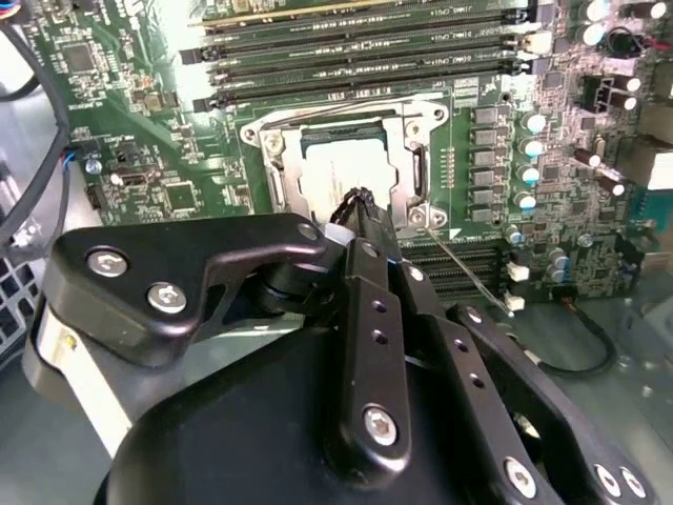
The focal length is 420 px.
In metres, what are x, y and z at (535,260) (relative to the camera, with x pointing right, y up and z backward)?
(0.117, -0.007, -0.242)

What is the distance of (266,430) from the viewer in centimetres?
6.4

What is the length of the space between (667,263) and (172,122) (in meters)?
0.263

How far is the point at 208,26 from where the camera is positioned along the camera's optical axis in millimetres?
189

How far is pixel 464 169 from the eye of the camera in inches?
8.56

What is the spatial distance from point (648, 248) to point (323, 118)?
0.591ft

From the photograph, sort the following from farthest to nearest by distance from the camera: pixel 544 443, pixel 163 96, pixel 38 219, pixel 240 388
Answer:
pixel 38 219 → pixel 163 96 → pixel 544 443 → pixel 240 388

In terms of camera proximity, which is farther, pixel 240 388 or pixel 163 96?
pixel 163 96

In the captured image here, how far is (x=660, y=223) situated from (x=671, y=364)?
77mm

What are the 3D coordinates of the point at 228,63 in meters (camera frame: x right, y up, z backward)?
(-0.050, 0.086, -0.193)

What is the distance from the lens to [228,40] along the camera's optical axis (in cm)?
18.9

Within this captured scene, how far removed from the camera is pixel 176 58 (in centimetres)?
19.7

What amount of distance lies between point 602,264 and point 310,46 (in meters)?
0.203

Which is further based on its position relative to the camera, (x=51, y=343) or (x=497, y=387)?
(x=497, y=387)

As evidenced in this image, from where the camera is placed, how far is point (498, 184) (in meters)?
0.220

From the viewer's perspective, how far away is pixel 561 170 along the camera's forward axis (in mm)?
216

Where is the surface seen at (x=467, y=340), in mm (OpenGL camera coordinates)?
(32, -22, -100)

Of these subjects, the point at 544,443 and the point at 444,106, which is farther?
the point at 444,106

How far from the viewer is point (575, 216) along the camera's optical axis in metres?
0.228

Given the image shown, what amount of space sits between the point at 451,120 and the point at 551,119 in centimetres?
4.9

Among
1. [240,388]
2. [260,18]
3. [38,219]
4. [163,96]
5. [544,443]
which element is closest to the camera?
[240,388]

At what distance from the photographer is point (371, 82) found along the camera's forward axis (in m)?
0.197

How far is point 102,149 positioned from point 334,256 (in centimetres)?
16.7
